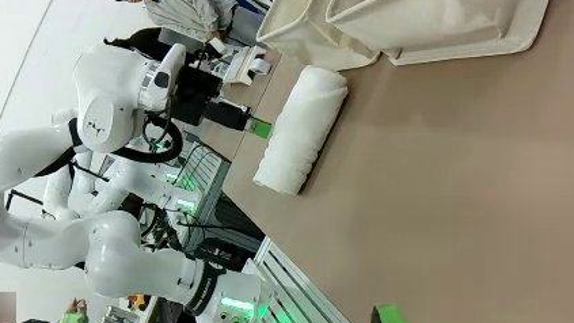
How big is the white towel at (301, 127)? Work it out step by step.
Real size ≈ 20.5 cm
Opposite edges: (271, 189), (330, 71)
Size in pixels = √((330 - 271)² + (189 - 71)²) = 132 px
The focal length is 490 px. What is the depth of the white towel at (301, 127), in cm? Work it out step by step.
Distance from the camera = focal length · real size / size in pixels = 490 · 20.5 / 132 = 76.1 cm
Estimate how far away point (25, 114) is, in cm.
418.5
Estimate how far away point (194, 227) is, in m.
2.12
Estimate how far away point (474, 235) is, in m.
0.39
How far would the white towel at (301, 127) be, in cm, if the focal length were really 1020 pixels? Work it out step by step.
Distance from the camera = focal length · real size / size in pixels = 1020 · 20.5 / 132 = 158.4 cm
